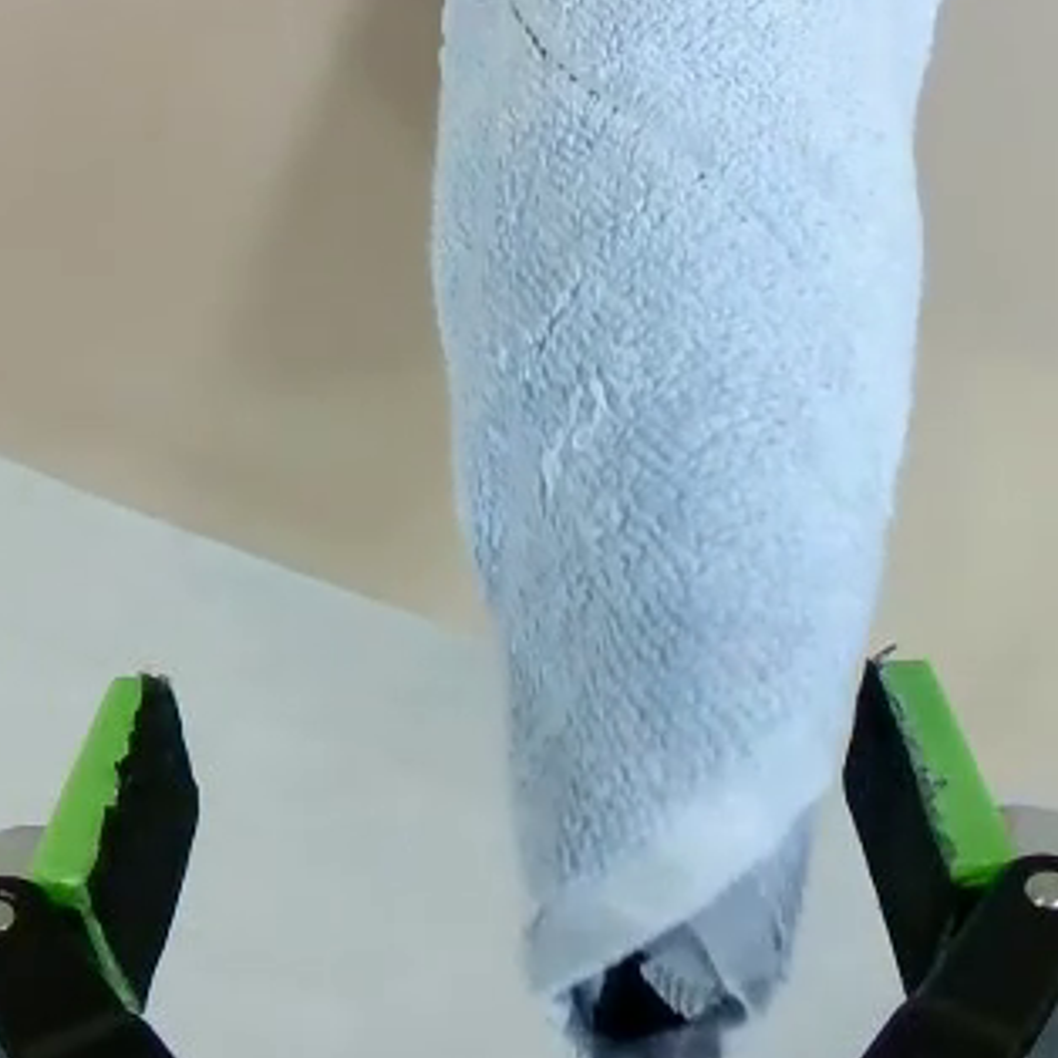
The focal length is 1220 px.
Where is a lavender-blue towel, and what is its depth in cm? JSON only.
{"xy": [716, 220], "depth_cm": 14.0}
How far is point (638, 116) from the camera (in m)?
0.146
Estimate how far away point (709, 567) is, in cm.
12.5
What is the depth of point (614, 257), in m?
0.141
